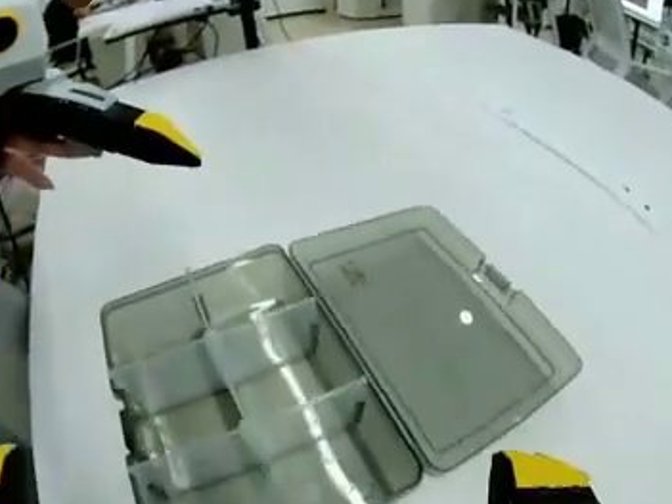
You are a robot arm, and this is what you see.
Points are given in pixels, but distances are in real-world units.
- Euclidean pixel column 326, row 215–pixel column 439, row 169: 14 centimetres.
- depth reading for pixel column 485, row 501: 17 centimetres.
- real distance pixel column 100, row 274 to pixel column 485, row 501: 31 centimetres.
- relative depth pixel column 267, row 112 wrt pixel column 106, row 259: 20 centimetres.
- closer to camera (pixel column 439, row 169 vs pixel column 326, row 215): Pixel column 326, row 215.
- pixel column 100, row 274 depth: 29 centimetres.
